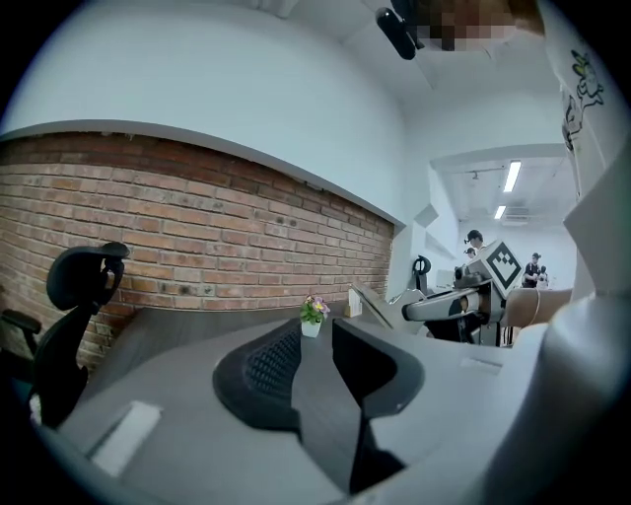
Operator: please estimate depth for point <411, 140>
Report lengths in mm. Digits only.
Robot: 1291
Operator: please estimate depth for point <179, 282>
Report lengths in mm. Digits only.
Robot: 456
Operator: please estimate depth for point <304, 282>
Report lengths in mm. Digits only.
Robot: 799
Operator: please estimate depth for point <245, 168>
Report lengths in mm. Digits only.
Robot: 576
